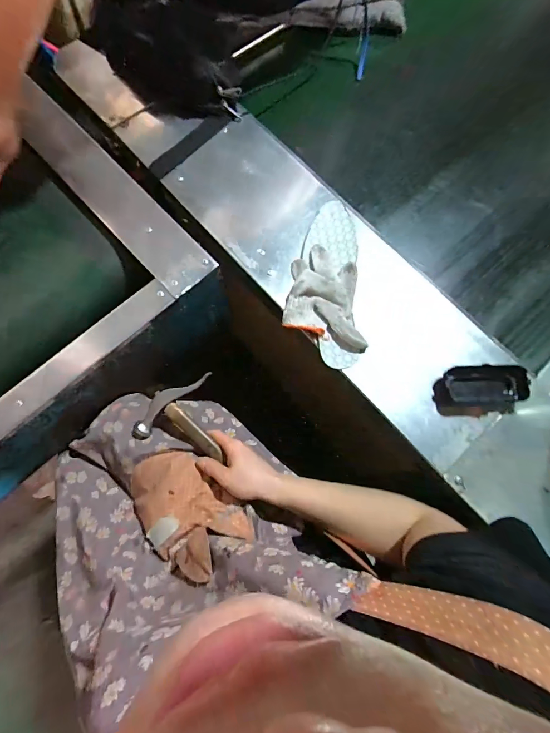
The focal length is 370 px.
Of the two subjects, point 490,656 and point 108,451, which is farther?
point 108,451

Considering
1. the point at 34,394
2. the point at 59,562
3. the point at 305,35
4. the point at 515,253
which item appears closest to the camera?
the point at 34,394

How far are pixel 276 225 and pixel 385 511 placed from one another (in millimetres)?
443

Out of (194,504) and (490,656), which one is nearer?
(490,656)

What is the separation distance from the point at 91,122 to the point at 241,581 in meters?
0.732

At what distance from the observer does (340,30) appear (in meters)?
0.728

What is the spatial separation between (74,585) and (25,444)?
0.217 metres

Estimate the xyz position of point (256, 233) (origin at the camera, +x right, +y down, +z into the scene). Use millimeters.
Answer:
(-30, -213, 582)

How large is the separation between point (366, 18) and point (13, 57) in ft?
2.034

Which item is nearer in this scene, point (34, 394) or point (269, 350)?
point (34, 394)

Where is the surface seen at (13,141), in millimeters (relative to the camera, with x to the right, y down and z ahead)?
(-378, -326, 529)

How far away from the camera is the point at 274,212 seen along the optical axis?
1.910ft

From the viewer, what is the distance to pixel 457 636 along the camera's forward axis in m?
0.211

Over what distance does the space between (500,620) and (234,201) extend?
0.593m

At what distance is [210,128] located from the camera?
64.5cm

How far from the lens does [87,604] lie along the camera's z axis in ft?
1.663

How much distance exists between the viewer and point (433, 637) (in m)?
0.219

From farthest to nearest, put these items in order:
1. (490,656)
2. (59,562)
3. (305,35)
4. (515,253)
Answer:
(305,35) → (515,253) → (59,562) → (490,656)

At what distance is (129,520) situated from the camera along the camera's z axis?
1.820ft

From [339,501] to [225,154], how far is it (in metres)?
0.571

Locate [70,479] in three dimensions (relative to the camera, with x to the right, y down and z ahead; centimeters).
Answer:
(-33.1, 18.4, 59.1)

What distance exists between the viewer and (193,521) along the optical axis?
51.2cm

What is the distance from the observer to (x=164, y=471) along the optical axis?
537 millimetres
